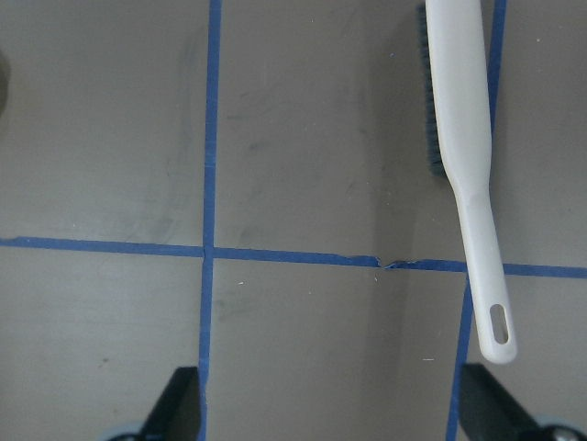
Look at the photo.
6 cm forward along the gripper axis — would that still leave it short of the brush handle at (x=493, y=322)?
Yep.

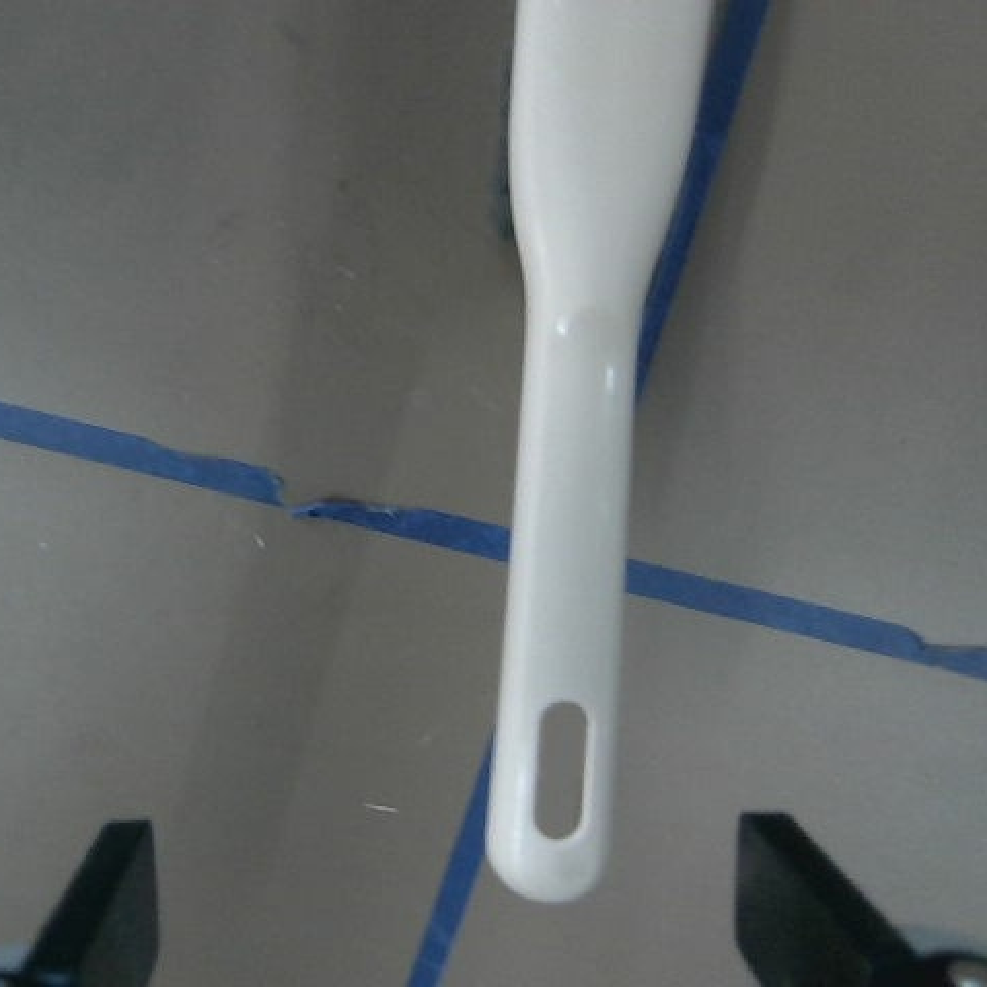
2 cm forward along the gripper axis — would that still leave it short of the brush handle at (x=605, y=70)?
Yep.

